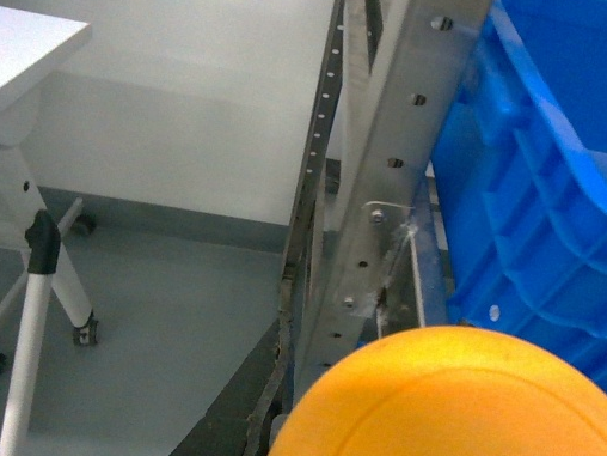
**Question:** whether pixel column 436, row 43 is farther from the viewer than pixel column 357, row 55
**Answer:** No

**Question:** Figure out whether pixel column 485, row 427 or pixel column 525, row 187 is nearer the camera.
**Answer:** Pixel column 485, row 427

**Question:** What's the length of the vector from pixel column 527, row 237 to pixel column 357, row 55 (mm)?
**Answer:** About 396mm

**Question:** What's the difference between how far pixel column 301, row 245 is and how far pixel column 527, row 237 is from the camera (mm)?
**Answer:** About 899mm

**Question:** How much distance lies between pixel column 525, row 187 and pixel column 436, row 43, point to point (mm)?
**Answer:** About 101mm

**Question:** In this picture, how far from the camera is pixel column 541, row 134 (mm)?
**Answer:** About 249mm

**Question:** For the log: distance between pixel column 301, row 245 and pixel column 541, row 134 (mm)?
**Answer:** About 913mm

